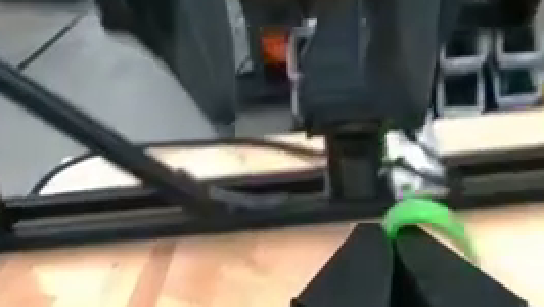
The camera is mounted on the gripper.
What distance is the spot at pixel (131, 250) from the camera at? Roughly is fine. Say it as you would aloud.
=> Sixty-three centimetres
What's the range from the camera to the spot at pixel (450, 142)? Roughly is fine. Say it as you would aloud.
=> Sixty-nine centimetres
I'd like the distance from the camera to the spot at pixel (489, 50). Roughly is fine. Say it as you would aloud.
=> Two hundred fourteen centimetres
Compute the depth of the spot at pixel (497, 91) in camera coordinates. Roughly is fine. Say it as you would aloud.
=> Two hundred nineteen centimetres
Please determine how far apart the spot at pixel (450, 142) and the spot at pixel (131, 250) are. Roughly is fine. Say it as you would aloud.
=> Thirty-four centimetres
Camera-to-spot at pixel (146, 230) range? Roughly is fine. Say it as you would aloud.
=> Sixty-four centimetres
Could you estimate how far the spot at pixel (299, 258) is from the camera? Roughly is fine. Say it as you would aloud.
=> Fifty-seven centimetres
